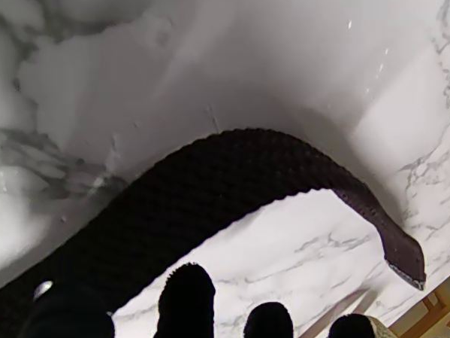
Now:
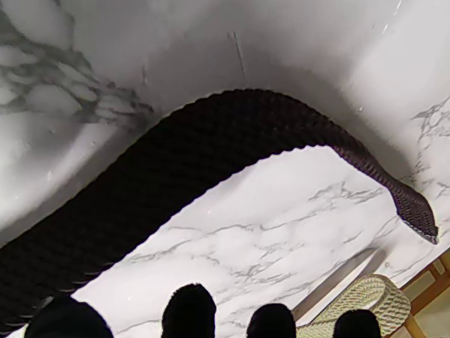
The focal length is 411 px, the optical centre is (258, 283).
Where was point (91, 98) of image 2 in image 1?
[58, 176]
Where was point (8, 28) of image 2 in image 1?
out of view
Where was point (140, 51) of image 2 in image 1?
[109, 128]
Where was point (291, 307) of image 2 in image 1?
out of view
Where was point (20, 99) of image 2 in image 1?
out of view
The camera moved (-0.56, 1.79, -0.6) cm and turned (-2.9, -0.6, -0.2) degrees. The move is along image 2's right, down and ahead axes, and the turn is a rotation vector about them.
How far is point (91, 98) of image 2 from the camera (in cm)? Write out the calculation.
Same point in image 1: (58, 176)
Lens distortion: small
With the camera's turn undone = (58, 176) rotated by (2.9, 0.6, 0.2) degrees = (61, 153)
Shift in y = 153 - 98 = 55 px
Pixels from centre = 153 - 283 = -130 px
Depth = (focal length * move down - pixels from centre * move ahead) / shift = (411 * 1.79 - (-130) * (-0.6)) / 55 = (735.69 - 78) / 55 = 657.69 / 55 = 12.0 cm
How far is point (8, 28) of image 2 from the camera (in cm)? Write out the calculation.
Same point in image 1: out of view, so can't triangulate
Estimated depth ≈ 9.6 cm
